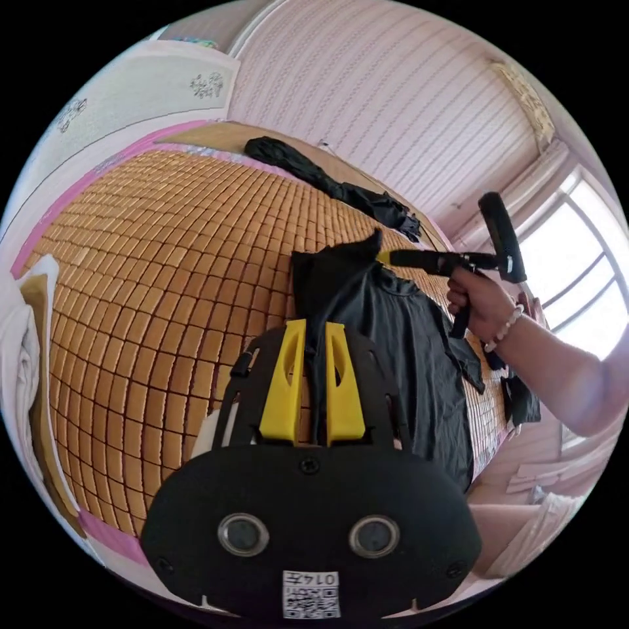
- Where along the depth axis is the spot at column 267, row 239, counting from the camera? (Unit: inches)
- That's 14.4 in.
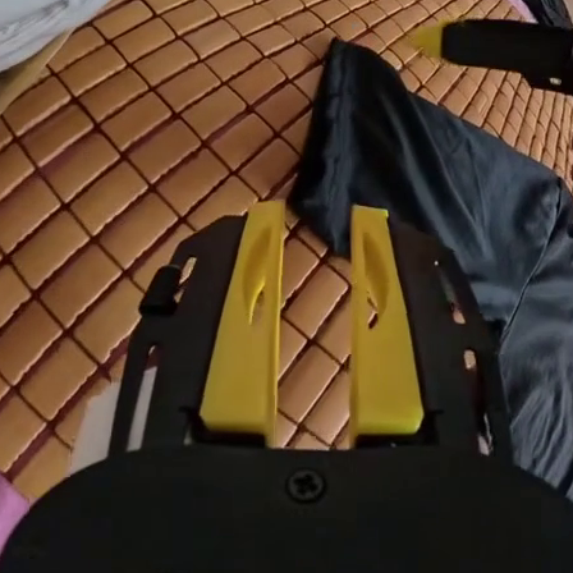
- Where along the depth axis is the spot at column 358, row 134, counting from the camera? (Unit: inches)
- That's 10.6 in.
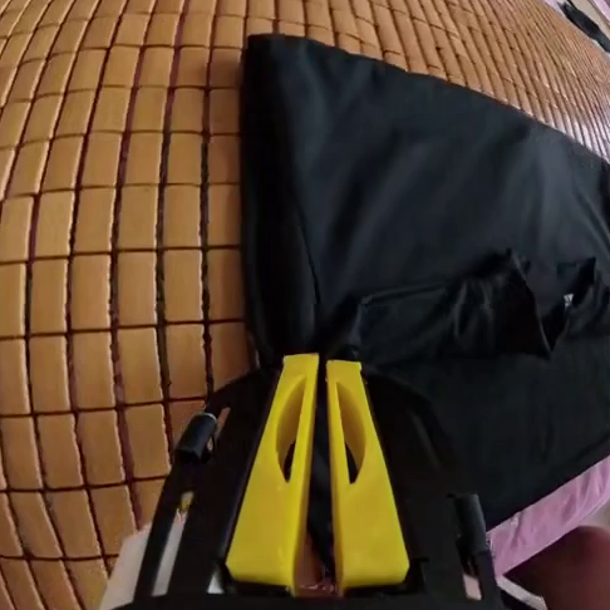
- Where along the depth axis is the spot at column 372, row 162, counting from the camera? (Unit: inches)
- That's 10.7 in.
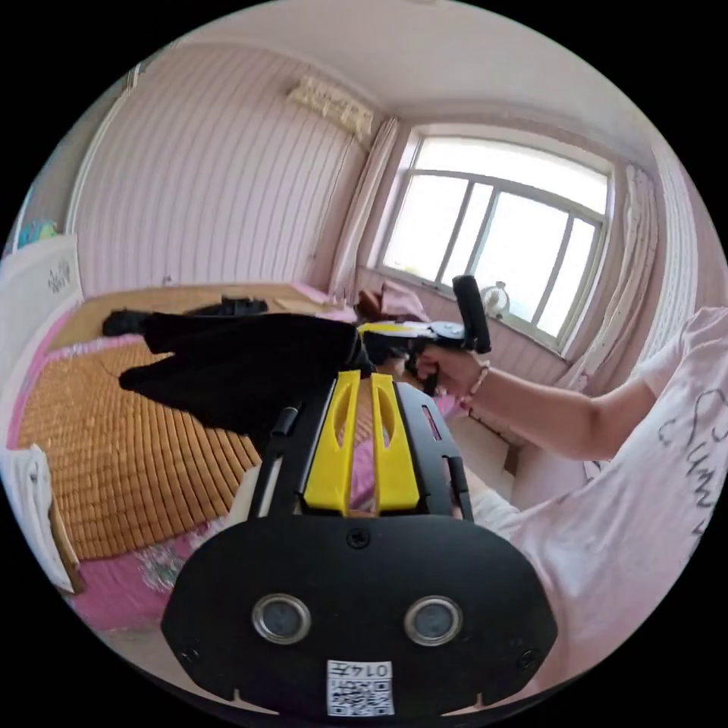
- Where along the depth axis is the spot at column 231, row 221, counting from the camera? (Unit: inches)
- That's 61.9 in.
